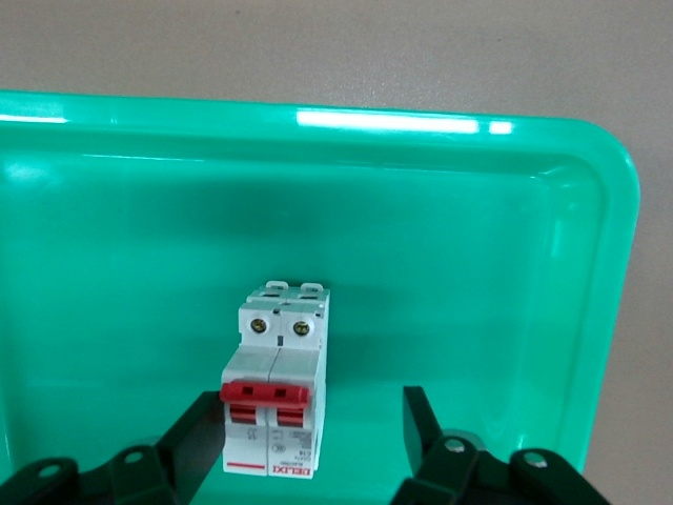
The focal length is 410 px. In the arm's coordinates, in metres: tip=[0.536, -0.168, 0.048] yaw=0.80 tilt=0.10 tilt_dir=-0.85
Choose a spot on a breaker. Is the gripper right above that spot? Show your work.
Breaker: at (277, 380)
Where the gripper would land: (312, 402)
Offset right in the image ≈ -0.012 m
Offset up in the image ≈ 0.015 m
Image right, in the arm's axes = (cos(yaw), sin(yaw)) = (cos(0.80), sin(0.80)) = (0.697, 0.717)
Image up, in the arm's axes = (-sin(yaw), cos(yaw)) = (-0.717, 0.697)
Move = offset right × image right + offset up × image up = -0.012 × (0.697, 0.717) + 0.015 × (-0.717, 0.697) = (-0.019, 0.002) m
New position = tip + move = (0.536, -0.168) + (-0.019, 0.002) = (0.517, -0.166) m
Distance to move = √((-0.019)² + 0.002²) = 0.019 m
Lined up (within 0.02 m)? 0.019 < 0.02, so yes
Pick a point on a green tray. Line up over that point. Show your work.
Green tray: at (505, 275)
Where the gripper would land: (312, 402)
Offset right in the image ≈ 0.097 m
Offset up in the image ≈ 0.036 m
Image right, in the arm's axes = (cos(yaw), sin(yaw)) = (cos(0.80), sin(0.80)) = (0.697, 0.717)
Image up, in the arm's axes = (-sin(yaw), cos(yaw)) = (-0.717, 0.697)
Move = offset right × image right + offset up × image up = 0.097 × (0.697, 0.717) + 0.036 × (-0.717, 0.697) = (0.042, 0.095) m
New position = tip + move = (0.536, -0.168) + (0.042, 0.095) = (0.578, -0.073) m
Distance to move = √(0.042² + 0.095²) = 0.104 m
Lined up before the move (within 0.02 m)? 0.104 ≥ 0.02, so no
